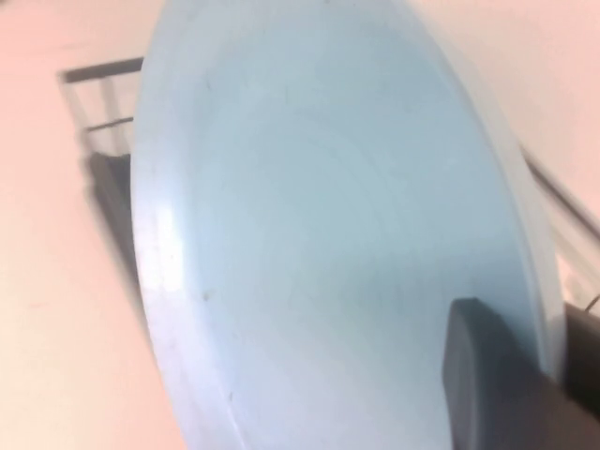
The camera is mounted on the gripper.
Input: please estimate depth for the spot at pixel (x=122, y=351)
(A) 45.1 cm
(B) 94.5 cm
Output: (A) 45.1 cm
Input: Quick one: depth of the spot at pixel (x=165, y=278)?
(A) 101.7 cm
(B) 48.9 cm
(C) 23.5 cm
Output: (C) 23.5 cm
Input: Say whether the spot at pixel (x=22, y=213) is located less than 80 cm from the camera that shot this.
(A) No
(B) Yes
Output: (B) Yes
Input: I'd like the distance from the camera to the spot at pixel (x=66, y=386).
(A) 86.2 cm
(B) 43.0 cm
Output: (B) 43.0 cm
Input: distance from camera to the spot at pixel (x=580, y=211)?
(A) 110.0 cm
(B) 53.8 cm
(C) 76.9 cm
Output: (B) 53.8 cm
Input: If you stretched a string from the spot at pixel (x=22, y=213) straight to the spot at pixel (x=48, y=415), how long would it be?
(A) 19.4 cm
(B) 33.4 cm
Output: (A) 19.4 cm
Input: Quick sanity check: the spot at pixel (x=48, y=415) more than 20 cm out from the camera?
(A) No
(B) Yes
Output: (B) Yes
